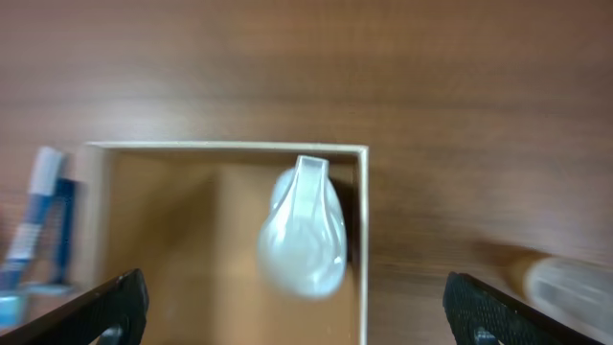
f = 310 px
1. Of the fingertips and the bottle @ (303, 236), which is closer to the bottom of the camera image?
the fingertips
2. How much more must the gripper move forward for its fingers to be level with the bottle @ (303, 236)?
3.6 cm
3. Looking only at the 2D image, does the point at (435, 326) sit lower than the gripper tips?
yes
